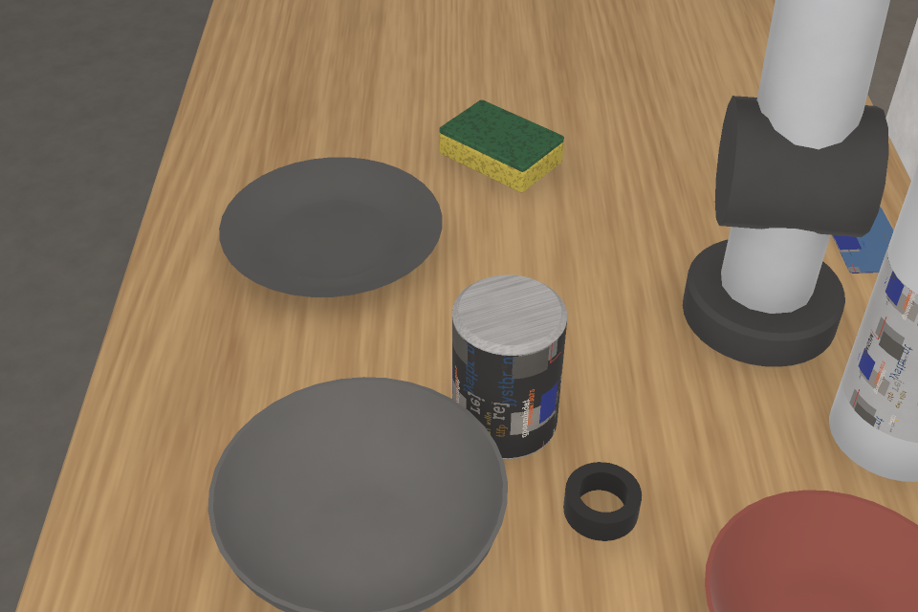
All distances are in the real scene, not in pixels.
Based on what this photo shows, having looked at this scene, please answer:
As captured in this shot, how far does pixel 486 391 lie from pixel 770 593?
21.4 centimetres

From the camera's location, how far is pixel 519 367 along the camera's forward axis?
0.69 meters

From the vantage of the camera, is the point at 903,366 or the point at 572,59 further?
the point at 572,59

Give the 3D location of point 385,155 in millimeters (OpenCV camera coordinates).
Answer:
(-67, -139, 1019)

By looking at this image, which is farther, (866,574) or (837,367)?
(837,367)

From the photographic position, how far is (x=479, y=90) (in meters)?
1.10

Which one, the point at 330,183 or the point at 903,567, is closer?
the point at 903,567

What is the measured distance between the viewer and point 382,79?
1113 mm

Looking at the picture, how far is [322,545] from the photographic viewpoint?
0.70 metres

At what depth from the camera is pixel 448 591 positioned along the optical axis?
0.62m

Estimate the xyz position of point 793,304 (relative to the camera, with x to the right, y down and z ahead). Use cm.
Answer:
(24.5, -0.1, 81.1)

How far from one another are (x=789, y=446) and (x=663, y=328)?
13.7cm

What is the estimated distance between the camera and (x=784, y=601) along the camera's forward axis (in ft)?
2.21

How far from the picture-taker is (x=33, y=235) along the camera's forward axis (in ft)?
7.04

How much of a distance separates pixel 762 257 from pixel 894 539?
213 millimetres

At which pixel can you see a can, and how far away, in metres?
(510, 360), 0.688 metres

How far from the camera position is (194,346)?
0.84m

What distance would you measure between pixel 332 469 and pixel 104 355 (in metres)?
0.21
